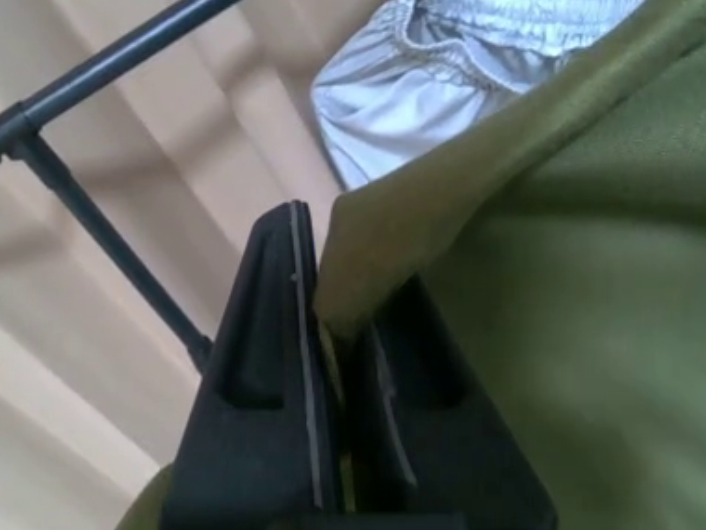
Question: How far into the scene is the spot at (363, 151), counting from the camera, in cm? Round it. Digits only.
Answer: 65

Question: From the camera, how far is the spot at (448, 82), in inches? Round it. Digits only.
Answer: 22

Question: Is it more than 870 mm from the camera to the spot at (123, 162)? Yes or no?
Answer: No

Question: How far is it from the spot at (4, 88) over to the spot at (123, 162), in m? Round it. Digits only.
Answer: 0.15

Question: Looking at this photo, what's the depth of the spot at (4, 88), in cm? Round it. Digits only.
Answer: 52

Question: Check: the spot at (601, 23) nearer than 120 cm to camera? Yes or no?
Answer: Yes

